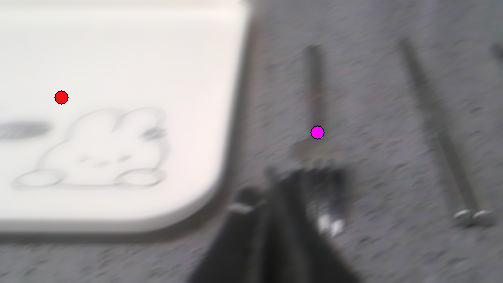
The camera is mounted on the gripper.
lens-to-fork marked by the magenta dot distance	29.1 cm
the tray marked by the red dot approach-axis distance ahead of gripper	21.1 cm
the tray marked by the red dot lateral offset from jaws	left 11.8 cm
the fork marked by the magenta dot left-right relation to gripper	right
